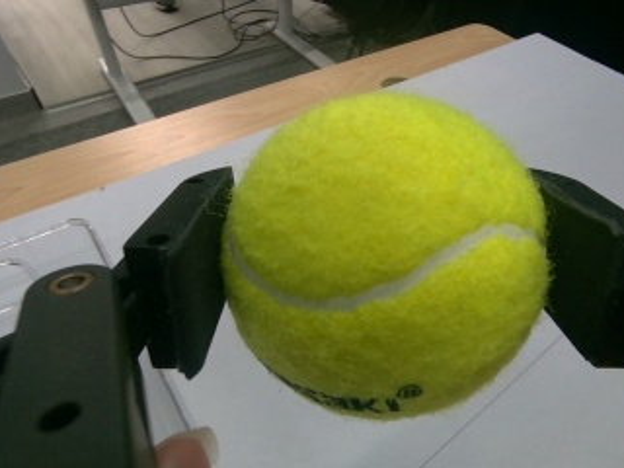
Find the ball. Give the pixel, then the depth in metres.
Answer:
(385, 256), 0.056 metres

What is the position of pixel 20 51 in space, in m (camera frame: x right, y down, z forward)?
(-1.213, -0.763, 1.874)

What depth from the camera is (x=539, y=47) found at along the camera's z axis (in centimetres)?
55.2

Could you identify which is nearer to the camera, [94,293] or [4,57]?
[94,293]

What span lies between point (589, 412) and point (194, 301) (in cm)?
25.6

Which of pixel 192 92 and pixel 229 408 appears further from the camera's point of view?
pixel 192 92

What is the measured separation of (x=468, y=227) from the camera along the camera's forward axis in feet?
0.186

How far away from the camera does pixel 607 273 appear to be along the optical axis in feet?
0.238

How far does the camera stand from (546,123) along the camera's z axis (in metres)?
0.430

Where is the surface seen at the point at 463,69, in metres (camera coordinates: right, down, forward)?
(0.185, -0.201, 0.500)

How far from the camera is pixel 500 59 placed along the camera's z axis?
20.63 inches

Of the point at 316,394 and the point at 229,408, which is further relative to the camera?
the point at 229,408

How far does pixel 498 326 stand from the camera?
0.197 ft

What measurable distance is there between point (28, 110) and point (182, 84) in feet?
1.759

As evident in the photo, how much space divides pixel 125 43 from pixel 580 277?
221.8 cm

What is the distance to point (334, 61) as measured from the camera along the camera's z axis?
1.883 m

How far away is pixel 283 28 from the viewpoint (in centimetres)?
202.3
